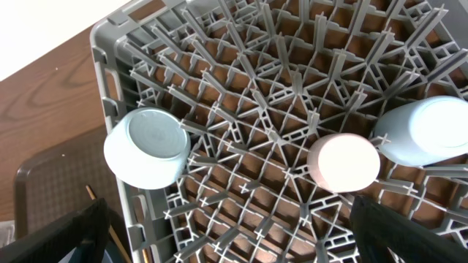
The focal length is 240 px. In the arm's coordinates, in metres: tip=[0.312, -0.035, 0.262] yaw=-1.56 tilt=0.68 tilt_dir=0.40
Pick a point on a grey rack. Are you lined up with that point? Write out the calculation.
Grey rack: pixel (246, 223)
Where the gripper would land if it went straight down: (286, 188)
Offset right in the image ≈ -0.063 m
Offset up in the image ≈ -0.052 m
Image right, in the arm's axes = (cos(yaw), sin(yaw)) = (cos(-1.56), sin(-1.56)) = (0.011, -1.000)
Image up, in the arm's axes = (-sin(yaw), cos(yaw)) = (1.000, 0.011)
Move = offset right × image right + offset up × image up = -0.063 × (0.011, -1.000) + (-0.052) × (1.000, 0.011) = (-0.053, 0.062) m
New position = tip + move = (0.312, -0.035) + (-0.053, 0.062) = (0.259, 0.027) m
Length of the move = √((-0.053)² + 0.062²) = 0.082 m
Lined up (within 0.02 m)? 0.082 ≥ 0.02, so no
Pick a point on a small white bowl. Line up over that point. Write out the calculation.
Small white bowl: pixel (147, 145)
Where the gripper would land if it went straight down: (286, 188)
Offset right in the image ≈ -0.159 m
Offset up in the image ≈ 0.054 m
Image right, in the arm's axes = (cos(yaw), sin(yaw)) = (cos(-1.56), sin(-1.56)) = (0.011, -1.000)
Image up, in the arm's axes = (-sin(yaw), cos(yaw)) = (1.000, 0.011)
Move = offset right × image right + offset up × image up = -0.159 × (0.011, -1.000) + 0.054 × (1.000, 0.011) = (0.052, 0.160) m
New position = tip + move = (0.312, -0.035) + (0.052, 0.160) = (0.364, 0.125) m
Length of the move = √(0.052² + 0.160²) = 0.168 m
Lined up to begin with (within 0.02 m)? 0.168 ≥ 0.02, so no
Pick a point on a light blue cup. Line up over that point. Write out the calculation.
Light blue cup: pixel (425, 126)
Where the gripper would land if it went straight down: (286, 188)
Offset right in the image ≈ 0.138 m
Offset up in the image ≈ 0.063 m
Image right, in the arm's axes = (cos(yaw), sin(yaw)) = (cos(-1.56), sin(-1.56)) = (0.011, -1.000)
Image up, in the arm's axes = (-sin(yaw), cos(yaw)) = (1.000, 0.011)
Move = offset right × image right + offset up × image up = 0.138 × (0.011, -1.000) + 0.063 × (1.000, 0.011) = (0.065, -0.137) m
New position = tip + move = (0.312, -0.035) + (0.065, -0.137) = (0.377, -0.172) m
Length of the move = √(0.065² + (-0.137)²) = 0.152 m
Lined up to begin with (within 0.02 m)? 0.152 ≥ 0.02, so no
